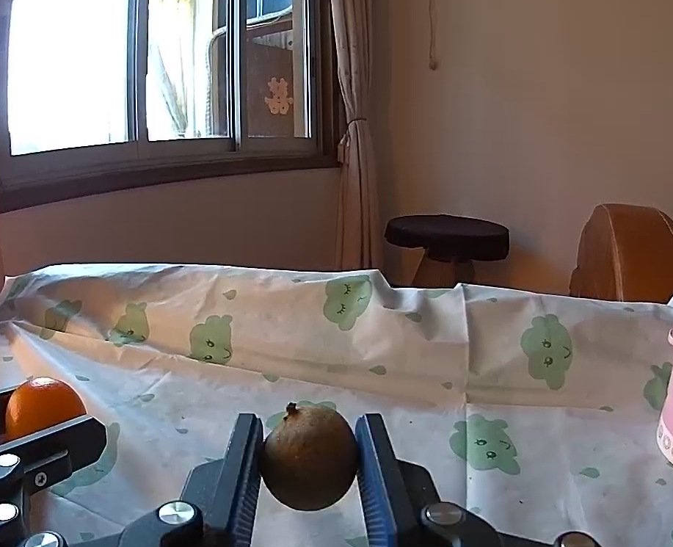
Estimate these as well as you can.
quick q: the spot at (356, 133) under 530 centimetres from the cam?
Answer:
yes
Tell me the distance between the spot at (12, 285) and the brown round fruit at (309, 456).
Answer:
approximately 537 millimetres
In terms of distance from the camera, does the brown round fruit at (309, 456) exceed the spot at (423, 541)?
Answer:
yes
